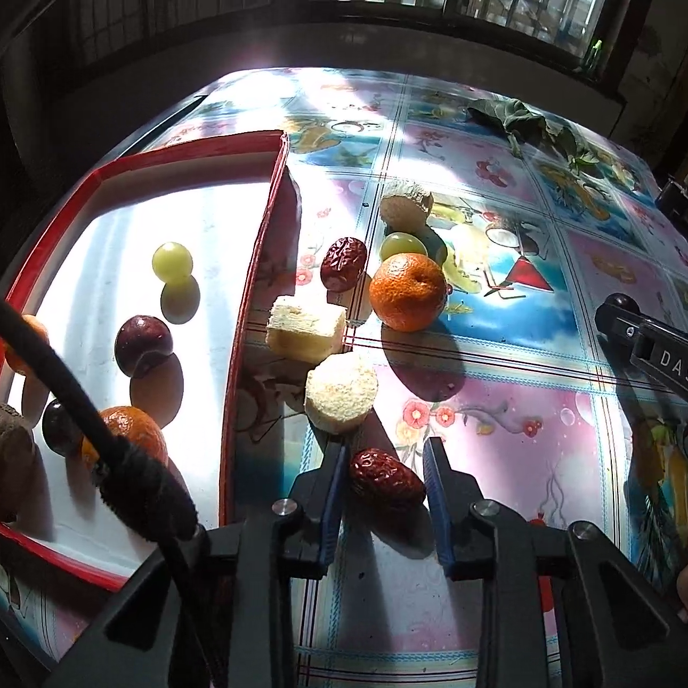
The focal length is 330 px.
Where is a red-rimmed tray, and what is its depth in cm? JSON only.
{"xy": [207, 195], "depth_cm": 19.4}
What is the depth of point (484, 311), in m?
0.173
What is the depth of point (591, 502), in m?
0.127
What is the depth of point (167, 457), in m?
0.103
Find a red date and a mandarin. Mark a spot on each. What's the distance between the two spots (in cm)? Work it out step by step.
Red date: at (343, 263), depth ≈ 15.4 cm
Mandarin: at (409, 284), depth ≈ 13.5 cm
Gap in the image plane ≈ 3.4 cm
Depth gap = 15.4 - 13.5 = 1.9 cm
Distance = √(gap in the image plane² + depth gap²) = √(3.4² + 1.9²) = 3.9 cm
